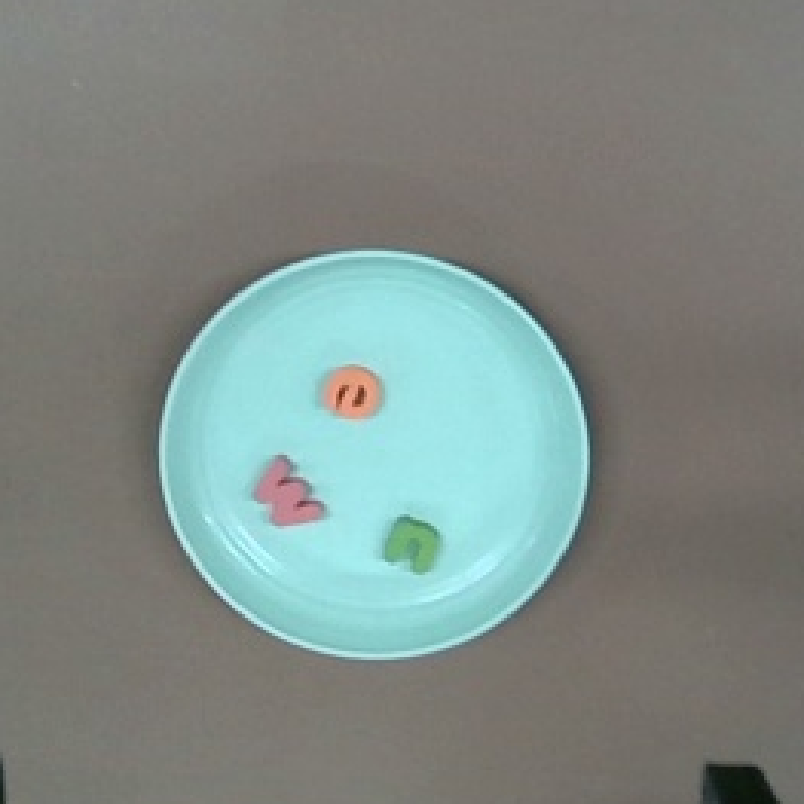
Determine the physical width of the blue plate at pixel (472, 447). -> 20 cm.
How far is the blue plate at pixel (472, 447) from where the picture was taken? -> 56 cm.
